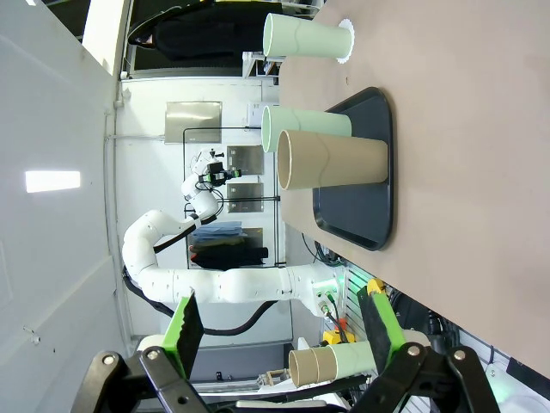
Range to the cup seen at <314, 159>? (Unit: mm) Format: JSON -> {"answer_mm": 402}
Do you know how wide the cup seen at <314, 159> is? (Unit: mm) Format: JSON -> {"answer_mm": 70}
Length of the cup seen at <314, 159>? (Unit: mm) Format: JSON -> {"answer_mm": 165}
